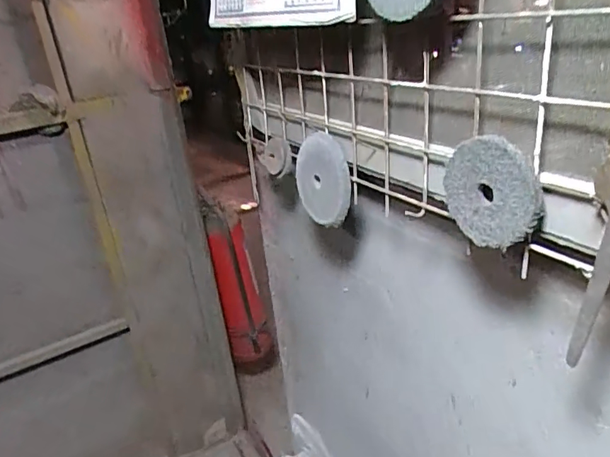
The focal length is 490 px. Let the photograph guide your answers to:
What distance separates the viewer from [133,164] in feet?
4.105

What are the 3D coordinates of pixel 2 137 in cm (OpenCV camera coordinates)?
(-66.0, -19.9, 107.1)

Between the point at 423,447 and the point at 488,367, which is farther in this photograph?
the point at 423,447

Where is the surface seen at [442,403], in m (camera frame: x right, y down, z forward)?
(0.175, 0.223, 0.634)

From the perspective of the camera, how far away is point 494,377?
0.540 m

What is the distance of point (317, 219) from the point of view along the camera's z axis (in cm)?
62.6

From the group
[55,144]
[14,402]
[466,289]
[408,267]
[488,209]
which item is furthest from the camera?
[14,402]

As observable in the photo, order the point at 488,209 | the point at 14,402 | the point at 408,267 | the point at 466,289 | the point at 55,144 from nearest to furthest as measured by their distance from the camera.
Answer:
the point at 488,209 → the point at 466,289 → the point at 408,267 → the point at 55,144 → the point at 14,402

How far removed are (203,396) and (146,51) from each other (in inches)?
38.51

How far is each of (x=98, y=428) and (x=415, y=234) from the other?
1.264 meters

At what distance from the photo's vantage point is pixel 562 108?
0.342 metres

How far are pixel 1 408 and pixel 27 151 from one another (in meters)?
0.728

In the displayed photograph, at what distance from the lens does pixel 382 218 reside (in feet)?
1.999

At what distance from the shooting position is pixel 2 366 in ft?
3.948

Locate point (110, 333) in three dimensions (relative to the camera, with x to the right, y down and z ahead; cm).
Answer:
(-52.7, 28.4, 133.8)

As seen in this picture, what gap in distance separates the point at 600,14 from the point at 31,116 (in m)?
1.113

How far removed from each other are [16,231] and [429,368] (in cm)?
101.8

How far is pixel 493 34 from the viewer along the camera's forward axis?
375 mm

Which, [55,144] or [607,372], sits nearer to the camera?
[607,372]

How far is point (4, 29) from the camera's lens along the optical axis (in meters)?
1.013

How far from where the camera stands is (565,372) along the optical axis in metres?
0.461

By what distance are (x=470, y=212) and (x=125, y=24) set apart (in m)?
0.994

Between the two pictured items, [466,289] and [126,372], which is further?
[126,372]
